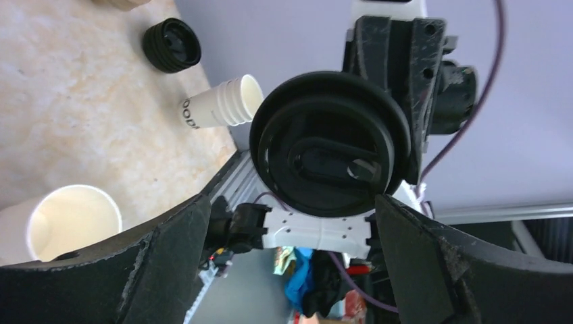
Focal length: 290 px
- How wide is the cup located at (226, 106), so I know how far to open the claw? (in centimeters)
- That'd be about 7.7 cm.
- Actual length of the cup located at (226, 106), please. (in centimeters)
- That's around 17.3 cm.
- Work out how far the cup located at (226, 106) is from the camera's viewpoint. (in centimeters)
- Its depth is about 54.8 cm.
